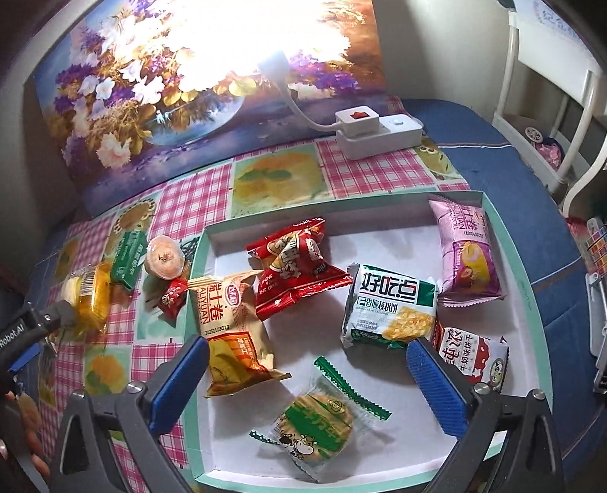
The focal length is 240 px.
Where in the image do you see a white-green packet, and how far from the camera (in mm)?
[391,304], 154 mm

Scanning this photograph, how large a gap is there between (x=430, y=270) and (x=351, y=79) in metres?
0.27

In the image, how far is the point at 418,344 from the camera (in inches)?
3.68

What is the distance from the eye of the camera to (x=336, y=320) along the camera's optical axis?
7.11 inches

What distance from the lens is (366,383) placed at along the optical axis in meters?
0.15

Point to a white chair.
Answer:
(553, 111)

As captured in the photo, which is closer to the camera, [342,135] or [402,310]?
[402,310]

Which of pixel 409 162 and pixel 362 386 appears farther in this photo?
pixel 409 162

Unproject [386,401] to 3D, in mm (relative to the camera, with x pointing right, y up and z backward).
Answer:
(61, -112, -139)

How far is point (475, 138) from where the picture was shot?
0.29 metres

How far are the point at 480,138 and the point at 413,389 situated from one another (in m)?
0.39

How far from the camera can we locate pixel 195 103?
27.0 centimetres

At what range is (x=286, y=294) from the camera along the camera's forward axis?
166mm

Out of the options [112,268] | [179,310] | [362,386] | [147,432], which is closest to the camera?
[147,432]

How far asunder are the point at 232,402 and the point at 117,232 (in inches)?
13.04

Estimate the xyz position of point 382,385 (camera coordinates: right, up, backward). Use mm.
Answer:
(59, -101, -146)

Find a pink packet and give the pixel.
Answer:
(464, 254)

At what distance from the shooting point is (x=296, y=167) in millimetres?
292

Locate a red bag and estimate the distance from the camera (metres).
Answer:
(294, 269), 0.169 metres

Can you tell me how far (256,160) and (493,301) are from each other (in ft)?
1.09

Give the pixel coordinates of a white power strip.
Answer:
[379, 134]

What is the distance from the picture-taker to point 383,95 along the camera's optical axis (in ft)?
0.92

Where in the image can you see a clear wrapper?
(317, 424)
